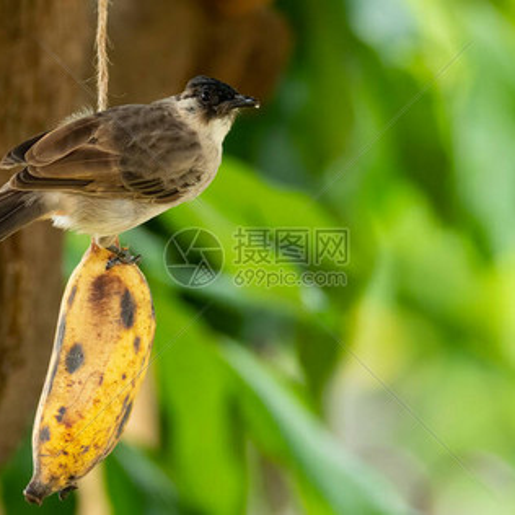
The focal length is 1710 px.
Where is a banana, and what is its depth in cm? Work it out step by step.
Pixel: (90, 370)
Edges: (41, 501), (123, 266)
Span in pixels = √((123 - 41)² + (501 - 266)²) = 249 px
True span ≈ 11.1 cm
Distance = focal length · true span / span in pixels = 1710 · 11.1 / 249 = 76.2 cm
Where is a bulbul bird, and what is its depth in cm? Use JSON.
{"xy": [80, 183], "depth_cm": 74.8}
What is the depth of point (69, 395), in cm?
76.2
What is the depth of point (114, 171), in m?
0.74
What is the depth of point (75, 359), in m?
0.76
